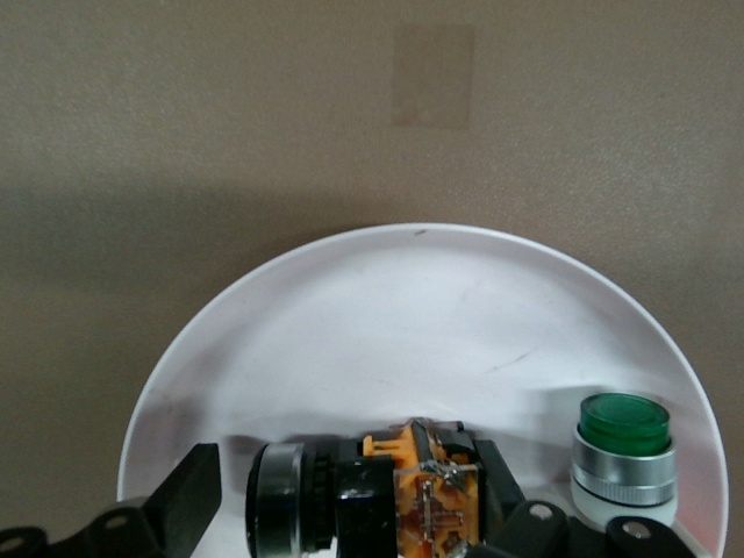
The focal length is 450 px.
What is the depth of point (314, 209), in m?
0.141
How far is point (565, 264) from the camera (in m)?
0.126
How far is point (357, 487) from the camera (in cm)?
12.3
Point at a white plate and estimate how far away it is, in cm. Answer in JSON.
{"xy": [365, 330], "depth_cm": 14.4}
